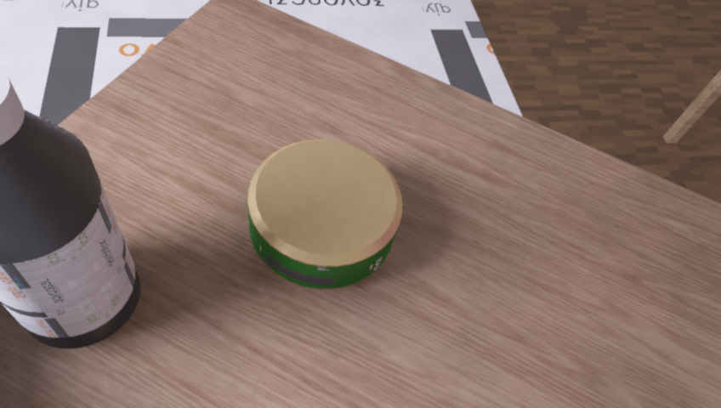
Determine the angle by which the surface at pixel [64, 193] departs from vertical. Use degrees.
29

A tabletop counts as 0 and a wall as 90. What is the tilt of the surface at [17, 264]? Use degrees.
89

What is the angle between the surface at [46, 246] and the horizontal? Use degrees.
90

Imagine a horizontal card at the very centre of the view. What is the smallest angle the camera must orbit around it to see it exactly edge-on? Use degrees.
54

